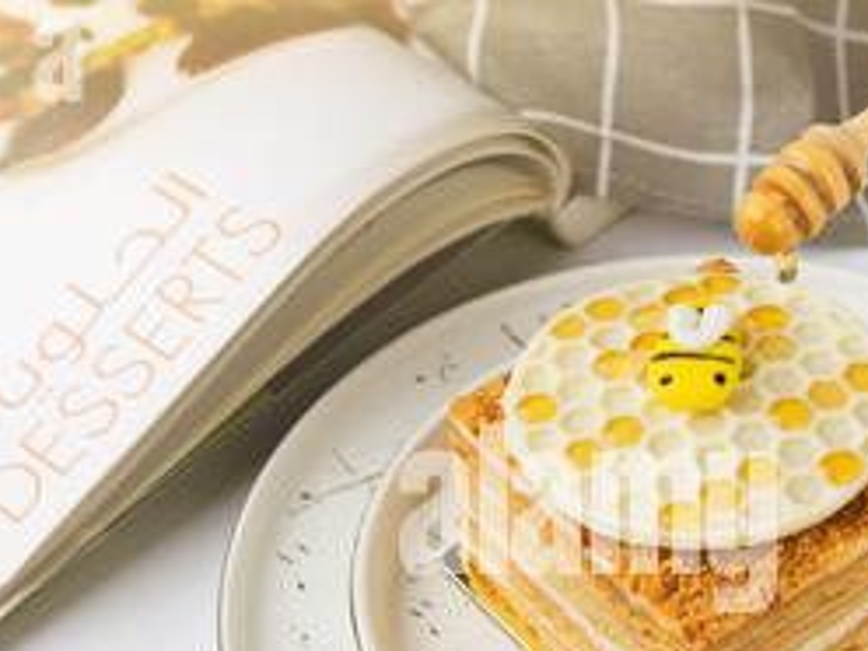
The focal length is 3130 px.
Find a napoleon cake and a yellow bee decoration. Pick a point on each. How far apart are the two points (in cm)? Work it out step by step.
Napoleon cake: at (715, 516), depth ≈ 62.9 cm
Yellow bee decoration: at (698, 358), depth ≈ 64.3 cm
Offset across the image ≈ 3.3 cm
Depth offset = 64.3 - 62.9 = 1.4 cm
Straight-line distance = sqrt(offset across the image^2 + depth offset^2) = sqrt(3.3^2 + 1.4^2) = 3.6 cm
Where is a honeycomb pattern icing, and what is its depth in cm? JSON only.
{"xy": [712, 453], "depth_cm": 63.9}
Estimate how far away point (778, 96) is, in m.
0.76
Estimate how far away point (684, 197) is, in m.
0.77
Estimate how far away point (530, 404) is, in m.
0.66
